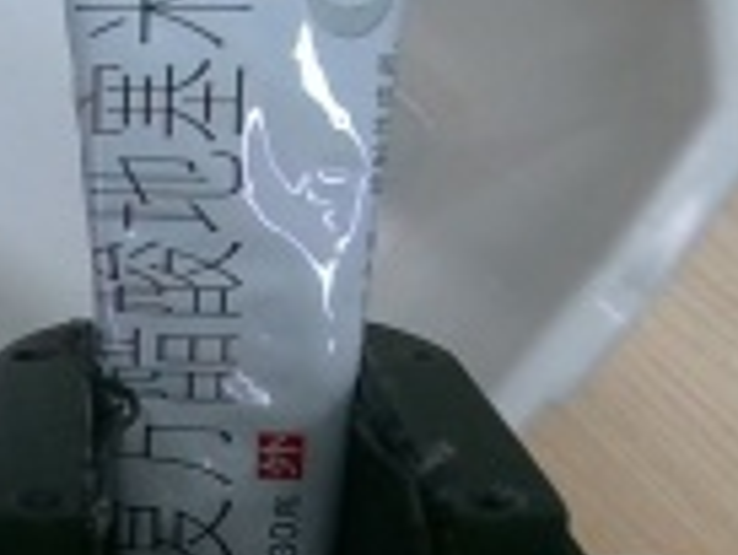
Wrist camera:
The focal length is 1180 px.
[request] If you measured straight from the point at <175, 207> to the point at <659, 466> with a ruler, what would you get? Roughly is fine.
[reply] approximately 21 centimetres
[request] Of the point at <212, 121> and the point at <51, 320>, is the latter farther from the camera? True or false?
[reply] true
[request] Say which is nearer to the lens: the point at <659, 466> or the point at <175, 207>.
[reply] the point at <175, 207>
